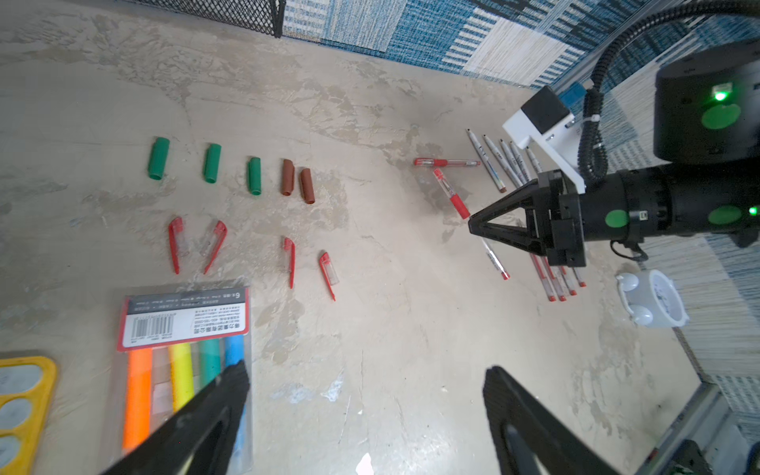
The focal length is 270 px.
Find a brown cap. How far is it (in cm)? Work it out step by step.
Position in the image: (307, 187)
Opposite edges: (304, 168), (310, 204)
Size in pixels = √((310 − 304)² + (204 − 168)²) = 36 px
Real size ≈ 4.3 cm
Distance from the camera = focal length × real size ÷ size in pixels = 270 × 4.3 ÷ 36 = 32.2 cm
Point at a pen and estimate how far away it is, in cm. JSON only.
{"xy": [473, 139], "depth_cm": 50.0}
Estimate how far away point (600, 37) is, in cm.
63.1
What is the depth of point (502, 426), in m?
0.084
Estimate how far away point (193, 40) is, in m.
0.344
